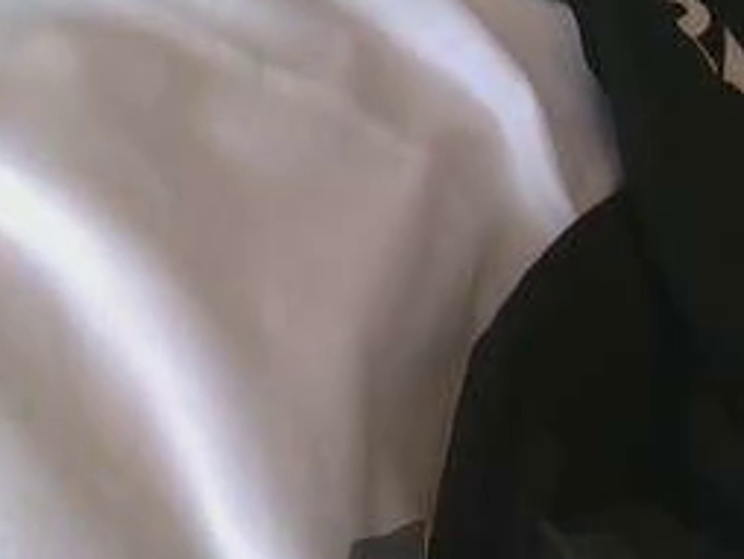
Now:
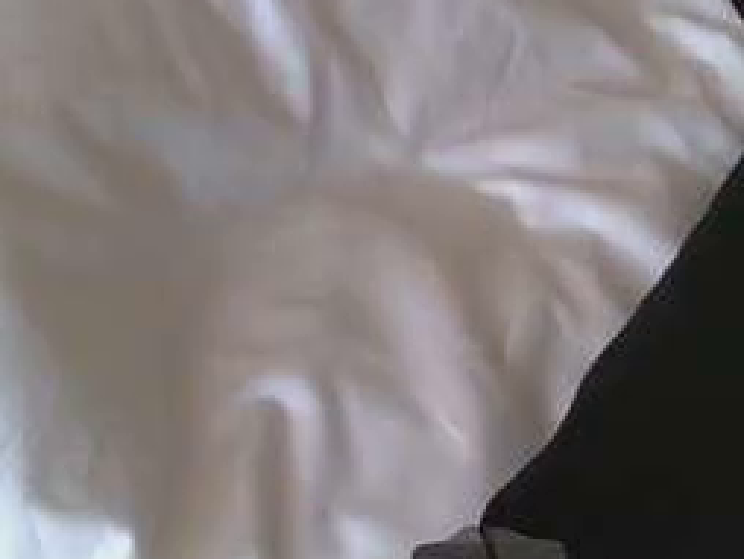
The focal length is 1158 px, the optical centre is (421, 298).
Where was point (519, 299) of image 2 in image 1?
out of view
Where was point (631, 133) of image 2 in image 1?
out of view
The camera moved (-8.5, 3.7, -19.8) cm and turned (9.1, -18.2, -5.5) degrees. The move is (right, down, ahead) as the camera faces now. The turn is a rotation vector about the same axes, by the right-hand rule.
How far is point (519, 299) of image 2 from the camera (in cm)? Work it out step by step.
In image 1: out of view, so can't triangulate
Estimated depth ≈ 40.1 cm
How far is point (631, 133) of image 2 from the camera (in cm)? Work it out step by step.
In image 1: out of view, so can't triangulate
Estimated depth ≈ 48.2 cm
